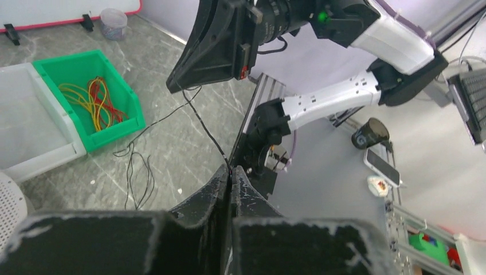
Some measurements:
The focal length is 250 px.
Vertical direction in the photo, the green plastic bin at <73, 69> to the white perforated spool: down.
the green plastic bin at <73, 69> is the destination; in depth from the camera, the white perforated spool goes farther
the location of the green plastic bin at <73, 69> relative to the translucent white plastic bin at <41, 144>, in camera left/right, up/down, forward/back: 2.5 centimeters right, 15.1 centimeters up and 4.9 centimeters forward
